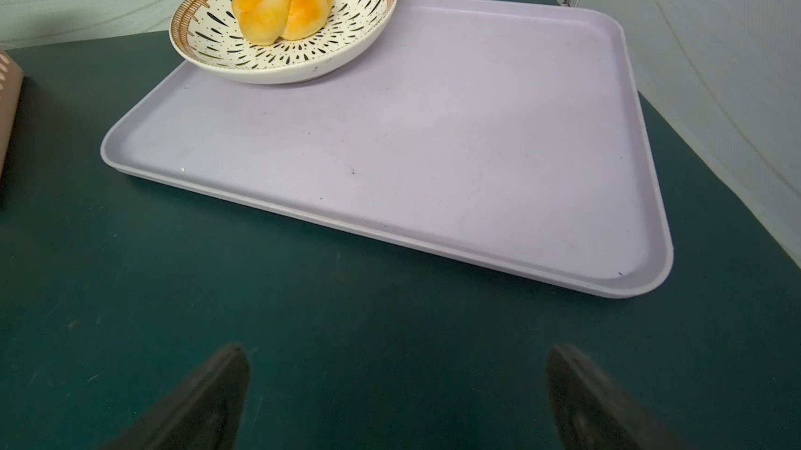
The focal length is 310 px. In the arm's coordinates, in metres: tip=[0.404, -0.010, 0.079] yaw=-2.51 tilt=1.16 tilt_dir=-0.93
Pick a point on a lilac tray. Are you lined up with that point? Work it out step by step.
Lilac tray: at (465, 146)
Going straight down, the gripper lands at: (402, 406)
Offset right in the image ~ 0.053 m
Offset up in the image ~ 0.157 m
Image right, in the arm's axes = (cos(yaw), sin(yaw)) = (cos(-2.51), sin(-2.51)) = (-0.807, -0.590)
Image up, in the arm's axes = (-sin(yaw), cos(yaw)) = (0.590, -0.807)
Move = offset right * image right + offset up * image up = 0.053 * (-0.807, -0.590) + 0.157 * (0.590, -0.807) = (0.050, -0.158) m
Target = tip + move = (0.404, -0.010) + (0.050, -0.158) = (0.454, -0.168) m
Length of the move = sqrt(0.050**2 + (-0.158)**2) = 0.166 m
Lined up (within 0.02 m)? 0.166 >= 0.02, so no
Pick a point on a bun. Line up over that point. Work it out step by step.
Bun: at (282, 3)
Going straight down, the gripper lands at: (402, 406)
Offset right in the image ~ -0.103 m
Offset up in the image ~ 0.289 m
Image right, in the arm's axes = (cos(yaw), sin(yaw)) = (cos(-2.51), sin(-2.51)) = (-0.807, -0.590)
Image up, in the arm's axes = (-sin(yaw), cos(yaw)) = (0.590, -0.807)
Move = offset right * image right + offset up * image up = -0.103 * (-0.807, -0.590) + 0.289 * (0.590, -0.807) = (0.254, -0.172) m
Target = tip + move = (0.404, -0.010) + (0.254, -0.172) = (0.658, -0.182) m
Length of the move = sqrt(0.254**2 + (-0.172)**2) = 0.307 m
Lined up already (within 0.02 m)? 0.307 >= 0.02, so no
